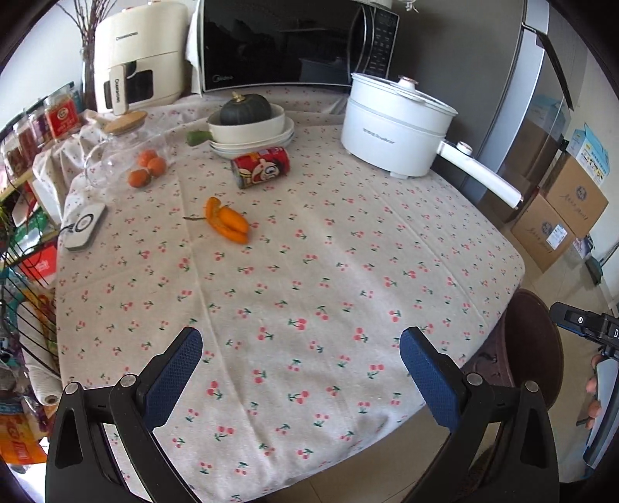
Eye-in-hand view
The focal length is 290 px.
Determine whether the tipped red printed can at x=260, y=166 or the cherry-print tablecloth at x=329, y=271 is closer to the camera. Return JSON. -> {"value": "cherry-print tablecloth"}
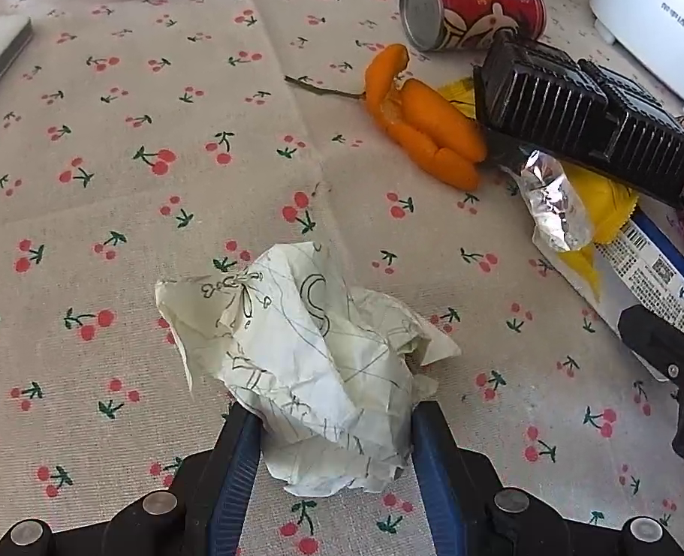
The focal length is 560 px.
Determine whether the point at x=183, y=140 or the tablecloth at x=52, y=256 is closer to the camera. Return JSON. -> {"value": "tablecloth at x=52, y=256"}
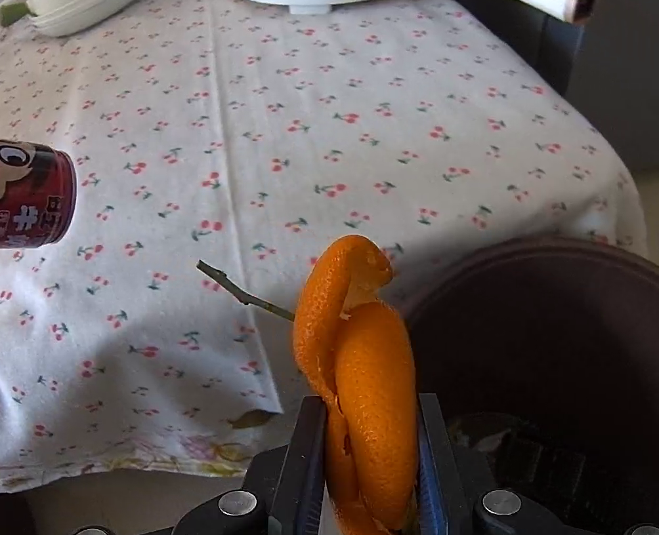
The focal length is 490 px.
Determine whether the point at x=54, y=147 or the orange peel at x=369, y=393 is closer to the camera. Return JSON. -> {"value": "orange peel at x=369, y=393"}
